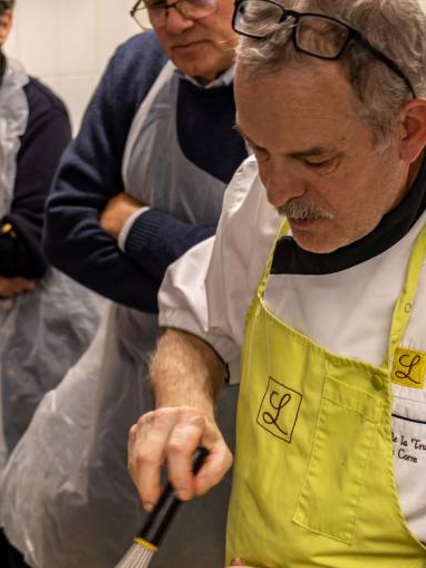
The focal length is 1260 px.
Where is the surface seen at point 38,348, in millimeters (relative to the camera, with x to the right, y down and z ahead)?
(-429, 159, 3100)

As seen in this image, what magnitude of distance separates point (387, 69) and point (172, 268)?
0.59 metres

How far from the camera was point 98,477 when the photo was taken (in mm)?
2386

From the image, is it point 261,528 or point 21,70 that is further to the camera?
point 21,70

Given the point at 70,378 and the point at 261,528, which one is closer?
the point at 261,528

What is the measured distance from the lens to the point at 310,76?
4.27ft

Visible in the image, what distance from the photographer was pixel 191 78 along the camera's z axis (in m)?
2.12

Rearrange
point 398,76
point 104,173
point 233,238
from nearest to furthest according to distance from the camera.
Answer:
point 398,76 → point 233,238 → point 104,173

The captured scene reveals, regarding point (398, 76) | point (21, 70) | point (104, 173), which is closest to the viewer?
point (398, 76)

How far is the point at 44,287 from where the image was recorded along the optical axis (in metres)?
3.09

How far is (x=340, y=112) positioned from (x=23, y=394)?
6.41ft

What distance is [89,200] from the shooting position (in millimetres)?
2242

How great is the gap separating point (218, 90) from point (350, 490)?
36.5 inches

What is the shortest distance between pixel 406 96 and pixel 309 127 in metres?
0.11

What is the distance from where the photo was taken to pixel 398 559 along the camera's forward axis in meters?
1.36

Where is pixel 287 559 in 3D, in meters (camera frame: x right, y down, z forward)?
(0.08, 0.31, 1.41)

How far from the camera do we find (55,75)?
3.84 meters

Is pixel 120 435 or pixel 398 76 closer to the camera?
pixel 398 76

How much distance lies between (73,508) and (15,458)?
267 mm

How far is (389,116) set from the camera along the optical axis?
52.2 inches

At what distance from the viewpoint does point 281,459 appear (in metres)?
1.44

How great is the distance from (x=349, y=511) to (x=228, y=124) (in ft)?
3.04

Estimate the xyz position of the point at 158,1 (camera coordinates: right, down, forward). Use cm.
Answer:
(-9, -45, 203)
